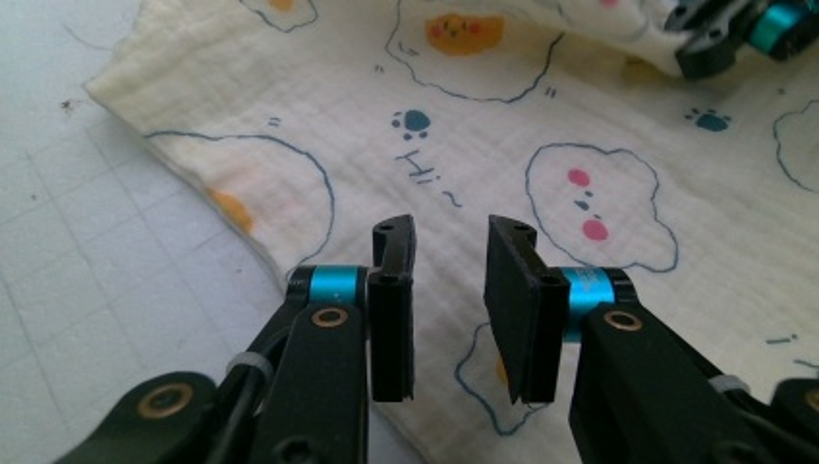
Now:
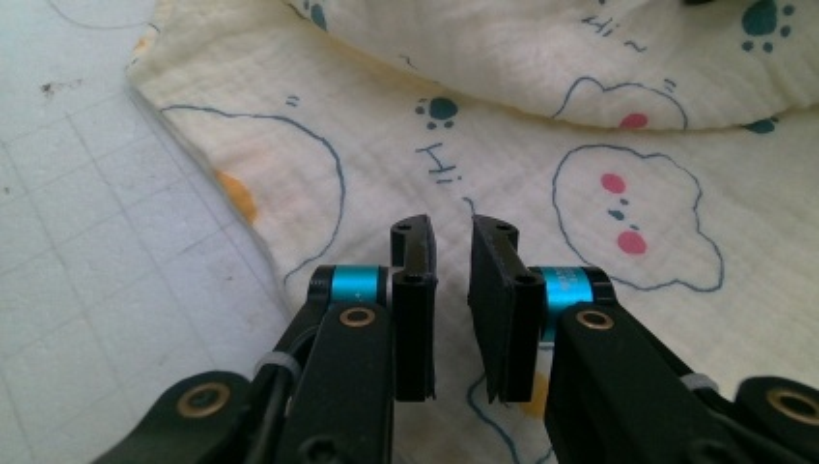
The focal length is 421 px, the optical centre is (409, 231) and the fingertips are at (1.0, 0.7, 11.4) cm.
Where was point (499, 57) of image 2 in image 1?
[468, 69]
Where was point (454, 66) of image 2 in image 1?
[426, 81]
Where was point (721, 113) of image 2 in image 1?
[679, 111]
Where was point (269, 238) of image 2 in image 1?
[266, 243]
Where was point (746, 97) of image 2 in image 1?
[701, 96]
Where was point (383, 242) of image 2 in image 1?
[368, 241]
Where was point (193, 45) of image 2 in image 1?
[166, 61]
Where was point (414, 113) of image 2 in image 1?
[390, 126]
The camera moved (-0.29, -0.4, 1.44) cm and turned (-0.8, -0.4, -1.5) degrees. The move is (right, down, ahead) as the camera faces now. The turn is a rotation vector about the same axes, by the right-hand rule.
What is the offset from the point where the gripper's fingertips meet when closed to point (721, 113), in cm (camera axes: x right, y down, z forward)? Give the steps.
In image 1: (679, 111)
Lens distortion: small
Corrected for the turn = (679, 111) rotated by (0.8, 0.4, 1.5) degrees = (687, 111)
Parallax in x = 687 - 721 = -34 px
Pixels from centre = 687 - 409 = 278 px
Depth = (focal length · move right - pixels from centre · move ahead) / parallax = (421 · (-0.29) - 278 · 1.44) / (-34) = (-122.09 - 400.32) / (-34) = -522.41 / (-34) = 15.4 cm
Right of the camera = (x - centre x) · depth / focal length = (721 - 409) · 15.4 / 421 = 11.4 cm
Down from the camera = (y - centre y) · depth / focal length = (113 - 231) · 15.4 / 421 = -4.3 cm
Offset = (right, down, depth) - fingertips = (11.4, -4.3, 15.4) - (1.0, 0.7, 11.4) = (10.4, -5.0, 4.0) cm
Would closing now pinch that exact spot? no
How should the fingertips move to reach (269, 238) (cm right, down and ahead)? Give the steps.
In image 1: (266, 243)
Lens distortion: small, but the shift is too small to rely on once the turn is undone
Depth ≈ 12.0 cm
Right of the camera = (x - centre x) · depth / focal length = (269 - 409) · 12.0 / 421 = -4.0 cm
Down from the camera = (y - centre y) · depth / focal length = (238 - 231) · 12.0 / 421 = 0.2 cm
Offset = (right, down, depth) - fingertips = (-4.0, 0.2, 12.0) - (1.0, 0.7, 11.4) = (-5.0, -0.5, 0.6) cm
Would closing now pinch that exact spot? maybe
